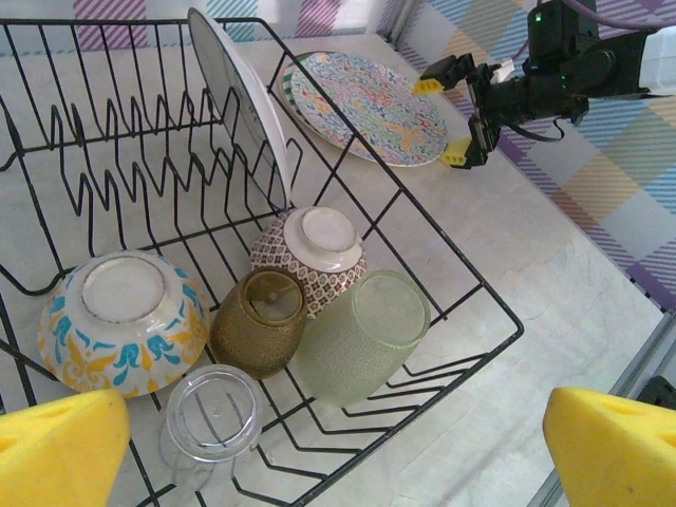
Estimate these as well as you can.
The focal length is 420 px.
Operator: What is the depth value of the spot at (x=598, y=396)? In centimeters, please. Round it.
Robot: Its depth is about 8cm.
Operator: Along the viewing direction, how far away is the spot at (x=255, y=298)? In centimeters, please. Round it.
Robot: Close to 29cm.
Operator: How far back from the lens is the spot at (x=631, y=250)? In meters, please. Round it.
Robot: It's about 0.69m away.
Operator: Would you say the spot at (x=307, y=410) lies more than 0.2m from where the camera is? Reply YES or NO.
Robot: YES
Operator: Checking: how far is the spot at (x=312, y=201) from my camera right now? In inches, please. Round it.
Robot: Roughly 20in.
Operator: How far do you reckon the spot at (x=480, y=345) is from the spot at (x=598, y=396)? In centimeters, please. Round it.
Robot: I get 40cm.
